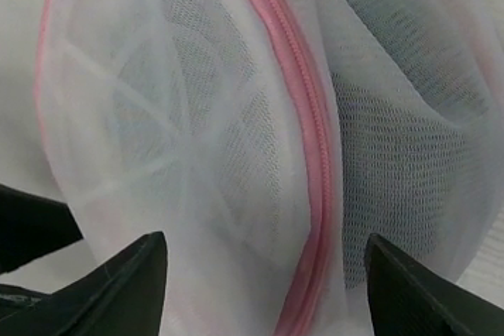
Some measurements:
Q: The pink zipper near [315, 154] right of the gripper? (yes/no)
A: yes
Q: Determine the axial distance between the fingertips and the pink zipper near [315, 154]. Report lengths in inches.
A: 0.3
